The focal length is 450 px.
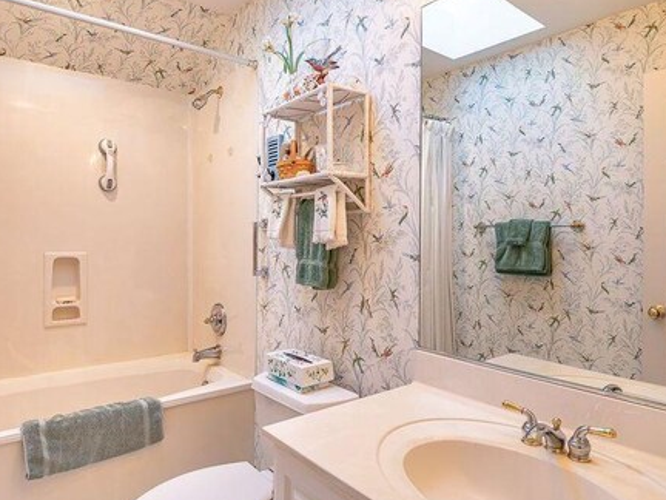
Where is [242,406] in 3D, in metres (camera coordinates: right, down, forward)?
(-0.44, 0.76, 2.19)

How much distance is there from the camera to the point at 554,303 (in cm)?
115

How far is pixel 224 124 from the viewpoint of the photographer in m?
2.49

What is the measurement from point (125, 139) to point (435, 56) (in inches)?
77.1

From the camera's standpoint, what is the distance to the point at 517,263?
120cm

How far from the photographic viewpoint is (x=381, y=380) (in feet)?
5.11

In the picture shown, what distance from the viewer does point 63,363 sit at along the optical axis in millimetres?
2420

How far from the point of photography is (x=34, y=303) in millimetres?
2333

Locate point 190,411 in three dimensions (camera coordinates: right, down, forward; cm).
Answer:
(-64, 72, 202)

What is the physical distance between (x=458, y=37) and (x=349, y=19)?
511 millimetres

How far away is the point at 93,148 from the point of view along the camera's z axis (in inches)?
97.7

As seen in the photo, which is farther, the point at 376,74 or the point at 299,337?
the point at 299,337

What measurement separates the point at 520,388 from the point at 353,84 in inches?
44.8

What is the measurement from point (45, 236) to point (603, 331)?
8.33ft

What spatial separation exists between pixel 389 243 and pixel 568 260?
56 centimetres

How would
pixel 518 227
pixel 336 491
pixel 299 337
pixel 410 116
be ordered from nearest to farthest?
1. pixel 336 491
2. pixel 518 227
3. pixel 410 116
4. pixel 299 337

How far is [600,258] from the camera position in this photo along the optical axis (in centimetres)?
106

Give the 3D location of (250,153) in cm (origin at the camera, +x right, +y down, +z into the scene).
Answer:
(-42, -49, 225)

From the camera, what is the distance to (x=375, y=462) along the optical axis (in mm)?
918

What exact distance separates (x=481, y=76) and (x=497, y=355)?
0.78 meters

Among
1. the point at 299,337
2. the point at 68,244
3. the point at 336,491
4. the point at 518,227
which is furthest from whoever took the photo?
the point at 68,244

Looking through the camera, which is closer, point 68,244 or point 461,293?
point 461,293

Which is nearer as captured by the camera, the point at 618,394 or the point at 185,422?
the point at 618,394
